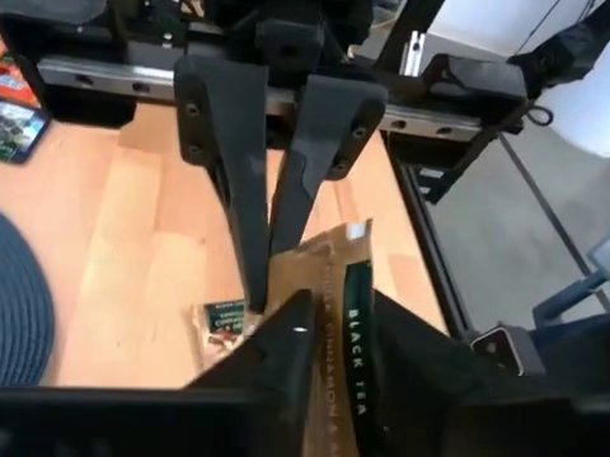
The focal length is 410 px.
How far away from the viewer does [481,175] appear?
2.236 meters

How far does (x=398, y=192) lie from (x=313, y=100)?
39.4 centimetres

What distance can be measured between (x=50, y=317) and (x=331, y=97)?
257mm

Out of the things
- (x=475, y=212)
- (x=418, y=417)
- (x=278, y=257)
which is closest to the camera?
(x=418, y=417)

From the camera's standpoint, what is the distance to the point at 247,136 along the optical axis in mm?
138

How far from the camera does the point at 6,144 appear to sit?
1.157 feet

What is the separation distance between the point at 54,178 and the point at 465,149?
340 mm

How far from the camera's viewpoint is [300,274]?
0.356 ft

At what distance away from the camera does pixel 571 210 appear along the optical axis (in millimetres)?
2316

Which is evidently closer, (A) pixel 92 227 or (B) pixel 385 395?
(B) pixel 385 395

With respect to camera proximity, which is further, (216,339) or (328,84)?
(216,339)

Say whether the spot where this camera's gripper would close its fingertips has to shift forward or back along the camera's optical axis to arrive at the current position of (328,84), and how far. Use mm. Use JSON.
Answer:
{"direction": "forward", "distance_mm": 32}

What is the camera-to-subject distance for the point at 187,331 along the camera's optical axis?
31.5 centimetres

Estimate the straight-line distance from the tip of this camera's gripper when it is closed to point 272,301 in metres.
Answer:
0.023

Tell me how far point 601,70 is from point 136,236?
3144mm

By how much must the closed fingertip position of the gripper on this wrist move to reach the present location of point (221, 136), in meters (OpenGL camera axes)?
(-0.033, 0.051, -0.027)

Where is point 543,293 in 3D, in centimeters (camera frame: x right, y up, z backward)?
(101.5, -28.0, -178.3)

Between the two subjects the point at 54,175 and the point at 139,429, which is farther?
the point at 54,175

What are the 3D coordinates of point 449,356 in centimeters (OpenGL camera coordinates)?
(2.4, -2.1, -6.9)

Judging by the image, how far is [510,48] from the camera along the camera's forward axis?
2869 millimetres

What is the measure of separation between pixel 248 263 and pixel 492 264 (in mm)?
1859

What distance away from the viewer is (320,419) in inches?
3.42

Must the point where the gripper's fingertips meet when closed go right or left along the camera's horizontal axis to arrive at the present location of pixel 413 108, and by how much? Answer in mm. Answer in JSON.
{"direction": "right", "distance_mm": 38}

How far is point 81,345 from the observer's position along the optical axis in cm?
28.2

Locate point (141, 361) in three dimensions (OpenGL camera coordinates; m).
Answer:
(-0.118, -0.096, -0.290)

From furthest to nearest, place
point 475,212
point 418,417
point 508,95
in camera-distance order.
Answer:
point 475,212, point 508,95, point 418,417

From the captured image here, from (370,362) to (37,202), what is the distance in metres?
0.352
